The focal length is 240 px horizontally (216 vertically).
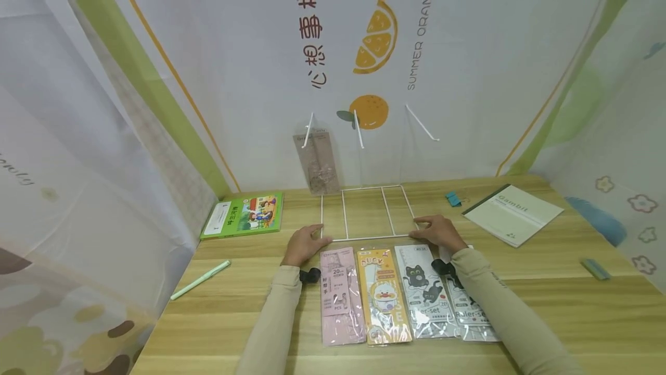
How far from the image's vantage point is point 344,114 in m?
0.61

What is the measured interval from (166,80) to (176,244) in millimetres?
427

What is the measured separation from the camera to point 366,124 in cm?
62.6

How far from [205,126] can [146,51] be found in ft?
0.60

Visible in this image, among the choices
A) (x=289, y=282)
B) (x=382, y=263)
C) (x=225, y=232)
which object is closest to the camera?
(x=289, y=282)

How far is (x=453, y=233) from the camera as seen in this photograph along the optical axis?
0.51m

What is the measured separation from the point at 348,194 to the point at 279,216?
22.3 centimetres

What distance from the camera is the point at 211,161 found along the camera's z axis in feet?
2.14

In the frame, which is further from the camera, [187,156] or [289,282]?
[187,156]

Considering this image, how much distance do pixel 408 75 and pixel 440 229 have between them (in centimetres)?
38.6

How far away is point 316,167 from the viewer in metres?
0.62

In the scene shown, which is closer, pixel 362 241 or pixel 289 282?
pixel 289 282

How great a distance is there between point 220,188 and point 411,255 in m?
0.59

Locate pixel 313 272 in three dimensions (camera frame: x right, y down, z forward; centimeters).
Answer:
(-4.5, 20.8, 54.1)

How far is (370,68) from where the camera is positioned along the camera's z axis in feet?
1.68

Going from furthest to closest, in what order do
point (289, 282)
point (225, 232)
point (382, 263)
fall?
point (225, 232) > point (382, 263) > point (289, 282)

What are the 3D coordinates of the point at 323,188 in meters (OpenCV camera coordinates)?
(-0.029, 0.002, 0.670)

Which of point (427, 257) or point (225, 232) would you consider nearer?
point (427, 257)

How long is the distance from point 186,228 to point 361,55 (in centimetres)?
60.7

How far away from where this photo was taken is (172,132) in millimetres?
547

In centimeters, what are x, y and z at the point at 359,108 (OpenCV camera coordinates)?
(6.2, -21.5, 58.9)

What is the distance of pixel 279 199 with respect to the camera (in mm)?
749

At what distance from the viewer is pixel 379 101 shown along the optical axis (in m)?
0.58
